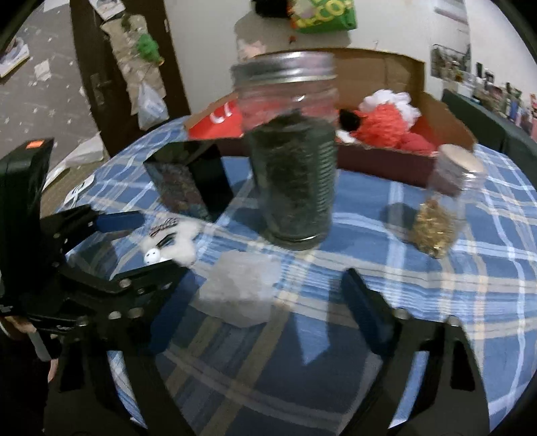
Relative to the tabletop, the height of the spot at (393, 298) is 0.0 cm.
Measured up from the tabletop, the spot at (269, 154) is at 7.5 cm.
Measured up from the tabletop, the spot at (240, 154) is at 1.6 cm.
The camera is 12.6 cm above the tabletop.
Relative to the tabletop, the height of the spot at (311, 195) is 4.7 cm.
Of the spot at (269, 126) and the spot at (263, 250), the spot at (269, 126) is higher.
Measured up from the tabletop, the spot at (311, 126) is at 8.9 cm.
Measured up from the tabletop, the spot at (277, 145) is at 8.0 cm.
